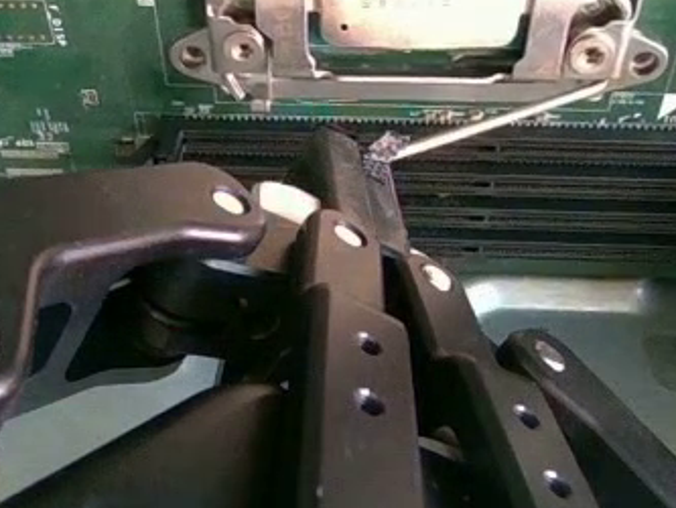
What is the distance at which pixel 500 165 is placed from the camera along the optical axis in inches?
7.35

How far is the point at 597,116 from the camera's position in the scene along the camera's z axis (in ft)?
0.585

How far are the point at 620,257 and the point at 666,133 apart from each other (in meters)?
0.037

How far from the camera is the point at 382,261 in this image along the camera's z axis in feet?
0.404

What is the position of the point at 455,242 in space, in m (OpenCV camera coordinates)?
(0.029, -0.003, 0.204)

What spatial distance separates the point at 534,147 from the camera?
0.601ft

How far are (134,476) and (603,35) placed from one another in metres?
0.128

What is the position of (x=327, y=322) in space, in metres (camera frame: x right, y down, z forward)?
(-0.001, 0.008, 0.093)

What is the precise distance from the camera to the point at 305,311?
9.6cm

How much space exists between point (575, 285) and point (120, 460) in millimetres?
164

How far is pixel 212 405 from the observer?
0.083m

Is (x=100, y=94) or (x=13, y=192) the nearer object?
(x=13, y=192)

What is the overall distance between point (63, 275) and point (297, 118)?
0.102 meters

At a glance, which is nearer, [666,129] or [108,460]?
[108,460]

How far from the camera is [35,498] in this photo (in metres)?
0.064

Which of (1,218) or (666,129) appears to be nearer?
(1,218)

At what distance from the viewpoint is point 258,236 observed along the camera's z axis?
110mm

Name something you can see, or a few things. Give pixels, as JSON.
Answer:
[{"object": "thin wire locking lever", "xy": [522, 112]}]
